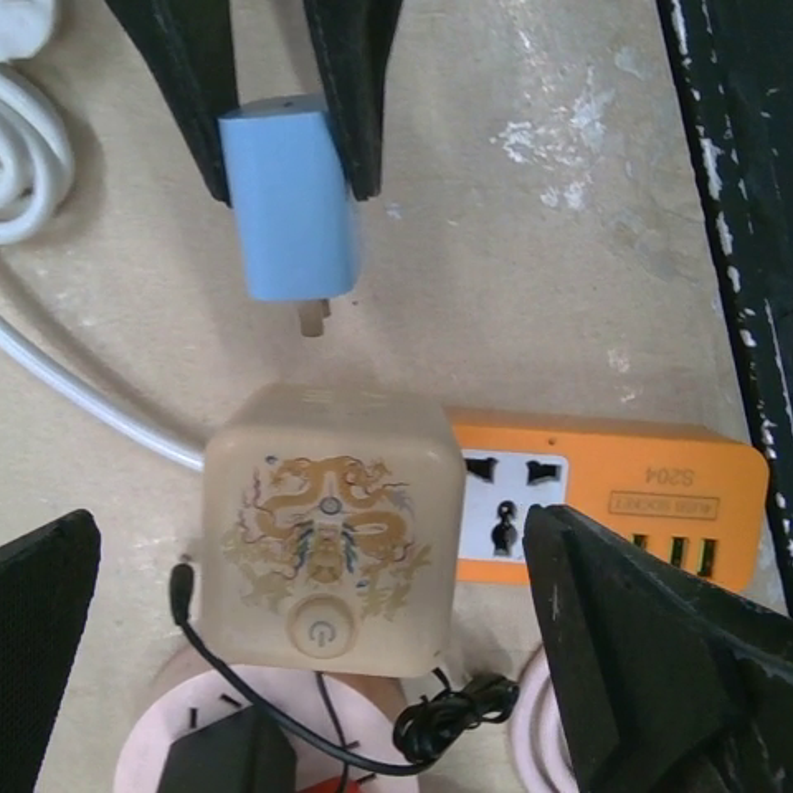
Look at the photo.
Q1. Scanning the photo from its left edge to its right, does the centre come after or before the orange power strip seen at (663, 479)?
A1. before

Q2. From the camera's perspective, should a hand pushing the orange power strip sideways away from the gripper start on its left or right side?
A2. left

